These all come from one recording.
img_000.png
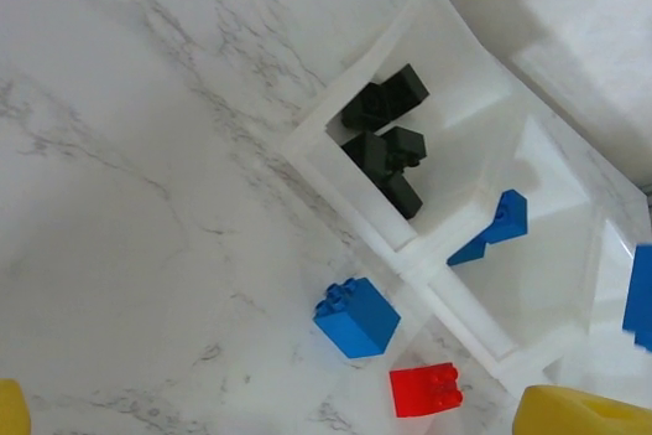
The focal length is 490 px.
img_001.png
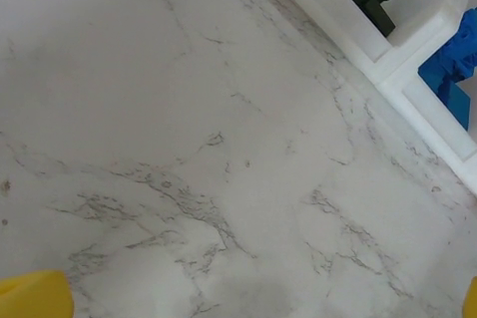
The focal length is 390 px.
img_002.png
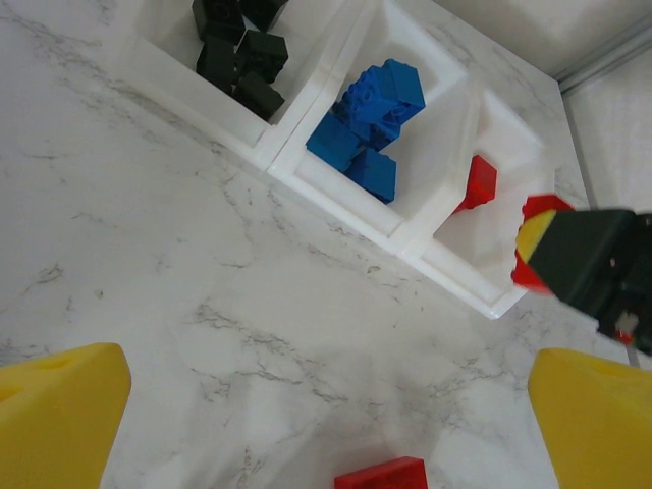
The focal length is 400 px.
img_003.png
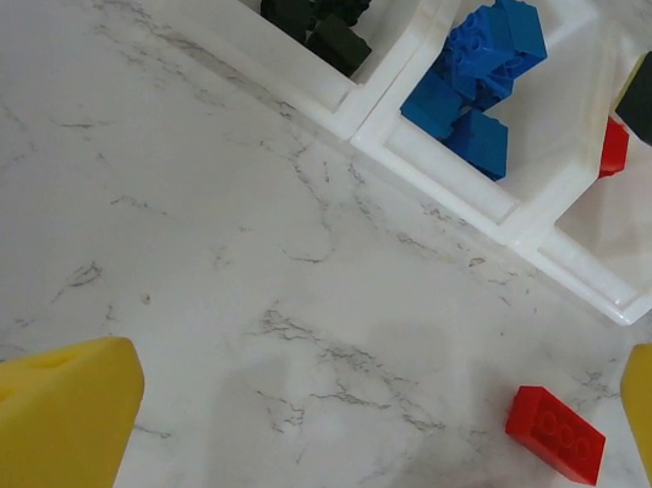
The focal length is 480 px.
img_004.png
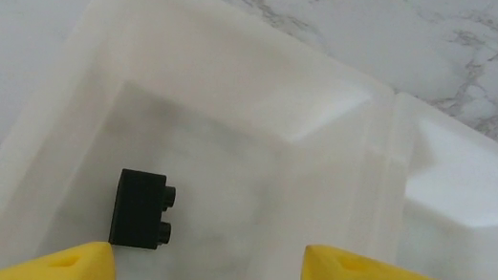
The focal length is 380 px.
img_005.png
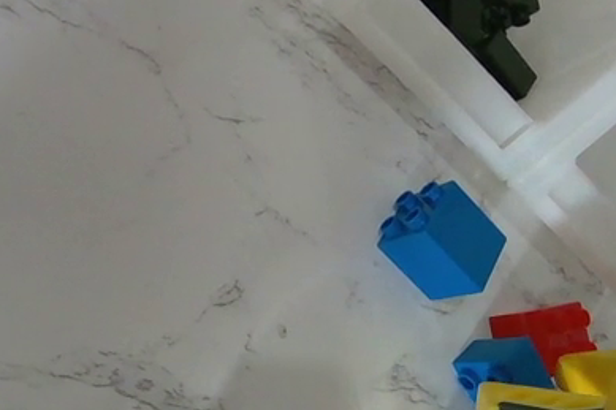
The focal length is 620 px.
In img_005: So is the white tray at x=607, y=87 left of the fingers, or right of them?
right
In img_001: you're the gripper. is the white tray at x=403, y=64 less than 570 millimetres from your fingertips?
yes
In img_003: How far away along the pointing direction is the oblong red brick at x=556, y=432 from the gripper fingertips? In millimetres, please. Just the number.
119
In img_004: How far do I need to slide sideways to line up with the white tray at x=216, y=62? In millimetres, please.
2 right
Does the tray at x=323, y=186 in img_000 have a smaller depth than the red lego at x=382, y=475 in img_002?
no
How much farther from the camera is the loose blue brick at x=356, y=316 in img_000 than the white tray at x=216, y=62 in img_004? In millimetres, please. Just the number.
125
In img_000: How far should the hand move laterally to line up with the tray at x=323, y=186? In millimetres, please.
32 right
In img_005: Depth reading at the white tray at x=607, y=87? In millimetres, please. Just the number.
267
